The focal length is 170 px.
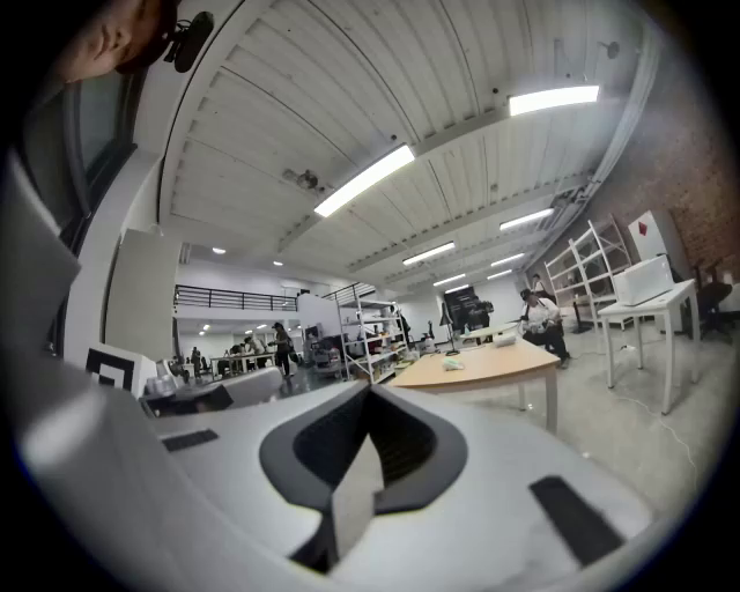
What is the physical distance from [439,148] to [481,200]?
5.951 feet

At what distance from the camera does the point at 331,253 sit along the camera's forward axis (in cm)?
382.8

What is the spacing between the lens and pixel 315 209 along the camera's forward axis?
187.1 cm

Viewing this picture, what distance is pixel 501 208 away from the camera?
2.683m

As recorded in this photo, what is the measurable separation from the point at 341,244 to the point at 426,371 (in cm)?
299.2

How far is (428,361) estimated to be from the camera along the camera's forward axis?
1.549 metres

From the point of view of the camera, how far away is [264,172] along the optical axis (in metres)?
1.581

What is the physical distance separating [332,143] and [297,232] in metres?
1.492

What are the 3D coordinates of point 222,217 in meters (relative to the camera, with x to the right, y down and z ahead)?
(-2.139, -1.123, 1.998)

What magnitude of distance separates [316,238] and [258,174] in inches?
64.84

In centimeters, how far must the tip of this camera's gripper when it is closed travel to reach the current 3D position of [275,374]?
10.7

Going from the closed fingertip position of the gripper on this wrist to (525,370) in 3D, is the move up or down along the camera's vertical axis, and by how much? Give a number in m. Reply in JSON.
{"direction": "down", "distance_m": 0.325}

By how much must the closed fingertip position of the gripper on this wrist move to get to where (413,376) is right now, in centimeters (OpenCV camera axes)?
(32.5, 53.1, 105.2)

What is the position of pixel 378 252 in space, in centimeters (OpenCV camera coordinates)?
(24.2, -101.3, 414.9)

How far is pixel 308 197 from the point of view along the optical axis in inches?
83.32

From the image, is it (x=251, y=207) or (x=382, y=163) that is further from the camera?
(x=251, y=207)

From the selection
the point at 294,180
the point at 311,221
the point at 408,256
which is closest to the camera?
the point at 294,180

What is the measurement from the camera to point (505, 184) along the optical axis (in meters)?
2.227

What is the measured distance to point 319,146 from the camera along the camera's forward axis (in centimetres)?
145.5

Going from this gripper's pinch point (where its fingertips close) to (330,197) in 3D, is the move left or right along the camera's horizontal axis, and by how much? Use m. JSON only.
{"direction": "left", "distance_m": 0.411}

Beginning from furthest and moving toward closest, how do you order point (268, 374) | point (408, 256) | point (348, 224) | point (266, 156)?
1. point (408, 256)
2. point (348, 224)
3. point (266, 156)
4. point (268, 374)

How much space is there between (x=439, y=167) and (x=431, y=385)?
2.508m

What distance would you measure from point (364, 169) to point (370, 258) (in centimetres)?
279.7

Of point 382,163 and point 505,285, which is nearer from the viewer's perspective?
point 382,163

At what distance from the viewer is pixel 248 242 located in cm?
271.1

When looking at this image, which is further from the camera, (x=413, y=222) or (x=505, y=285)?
(x=505, y=285)

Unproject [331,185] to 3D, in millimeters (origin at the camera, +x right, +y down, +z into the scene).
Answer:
(-481, -1403, 2013)
